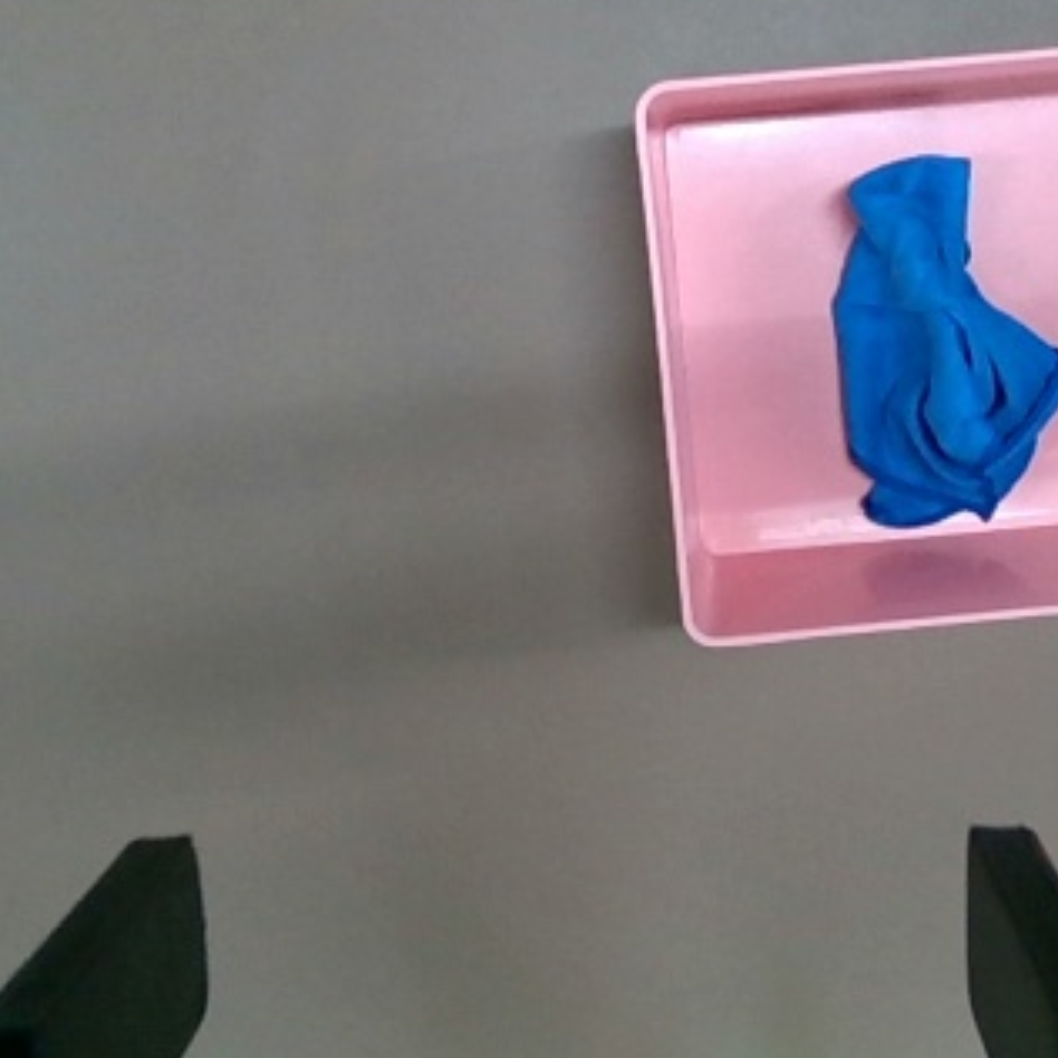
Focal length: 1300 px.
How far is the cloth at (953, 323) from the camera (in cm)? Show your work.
Physical span ≈ 17.1 cm
Endpoints: (937, 154), (973, 513)
Span in the image = sqrt((973 - 937)^2 + (513 - 154)^2) = 361 px
Distance from the camera = focal length * physical span / span in the image = 1300 * 17.1 / 361 = 61.6 cm
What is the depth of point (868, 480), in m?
0.642
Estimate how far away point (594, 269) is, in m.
0.625
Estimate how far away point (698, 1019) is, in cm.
68.9
